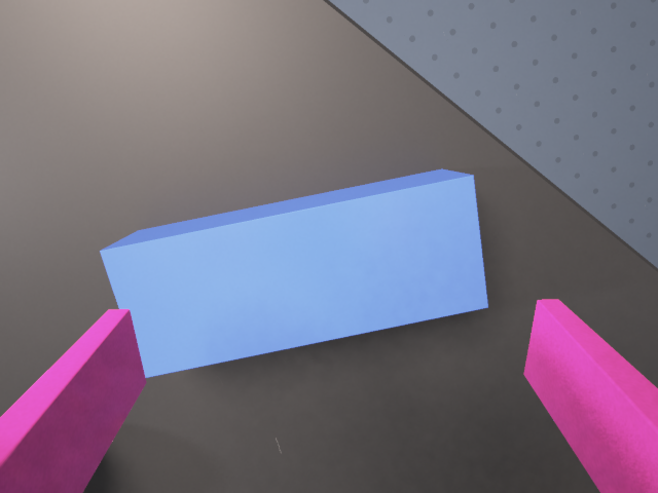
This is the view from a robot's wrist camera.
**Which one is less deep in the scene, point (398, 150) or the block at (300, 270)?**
The block at (300, 270)

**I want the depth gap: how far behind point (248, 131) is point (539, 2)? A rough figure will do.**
22 inches

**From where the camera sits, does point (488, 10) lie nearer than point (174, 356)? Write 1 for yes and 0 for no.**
0

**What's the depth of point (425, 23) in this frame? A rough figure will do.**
30 inches

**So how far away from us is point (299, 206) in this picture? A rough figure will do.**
7 inches

